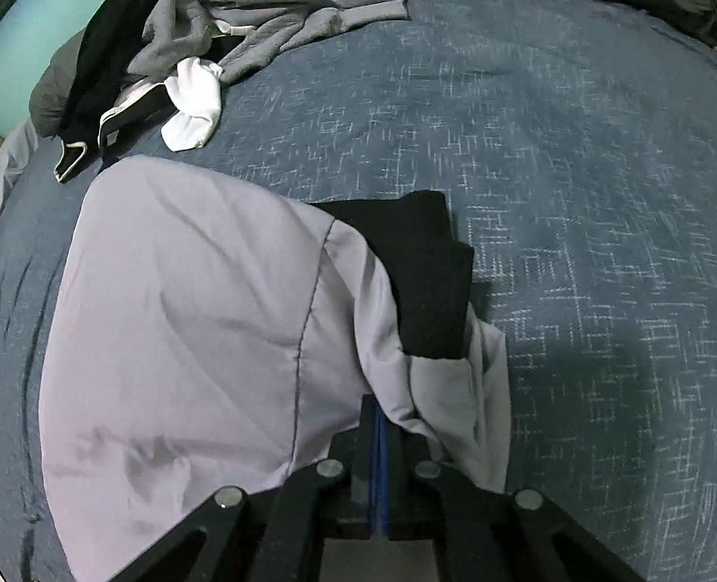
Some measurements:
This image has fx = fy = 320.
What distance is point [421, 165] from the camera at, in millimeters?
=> Roughly 150 millimeters.
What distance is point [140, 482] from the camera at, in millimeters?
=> Roughly 113 millimeters.
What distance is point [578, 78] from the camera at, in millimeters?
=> Roughly 163 millimeters.
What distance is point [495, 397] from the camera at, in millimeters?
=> Roughly 99 millimeters.
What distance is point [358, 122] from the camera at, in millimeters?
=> Roughly 178 millimeters.
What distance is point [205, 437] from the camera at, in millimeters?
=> Roughly 112 millimeters.
